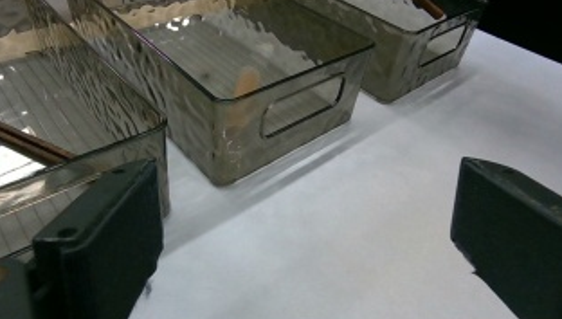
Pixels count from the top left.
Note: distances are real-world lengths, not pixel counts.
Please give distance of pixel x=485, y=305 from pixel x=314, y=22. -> approximately 254mm
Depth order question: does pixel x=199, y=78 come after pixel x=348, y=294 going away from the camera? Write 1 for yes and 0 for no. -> 1
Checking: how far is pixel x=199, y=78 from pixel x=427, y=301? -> approximately 273mm
